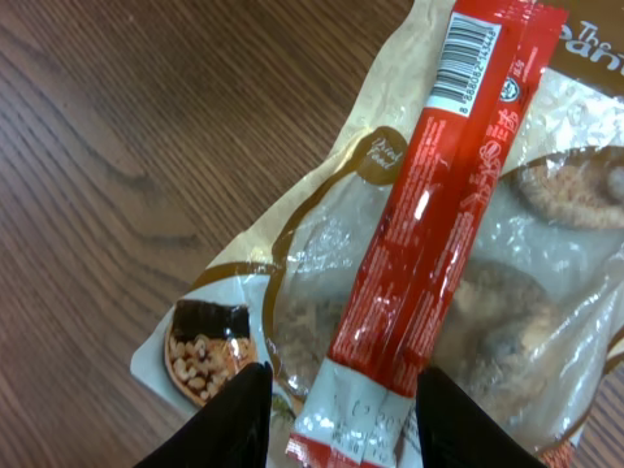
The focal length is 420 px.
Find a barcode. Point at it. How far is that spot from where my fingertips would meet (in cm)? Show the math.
Where the fingertips would meet: at (346, 387), depth ~ 9.5 cm
Barcode: at (471, 39), depth ~ 13.1 cm
Forward = object depth - fingertip depth = 13.1 - 9.5 = 3.6 cm
Right of the fingertips ~ 3.9 cm
Down from the fingertips ~ -9.5 cm
Total distance = sqrt(forward**2 + right**2 + down**2) = sqrt(3.6**2 + 3.9**2 + (-9.5)**2) = 10.9 cm
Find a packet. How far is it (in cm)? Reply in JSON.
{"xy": [598, 261], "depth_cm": 12.9}
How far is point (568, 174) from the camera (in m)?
0.130
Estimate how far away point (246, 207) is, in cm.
18.2
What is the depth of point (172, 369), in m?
0.143
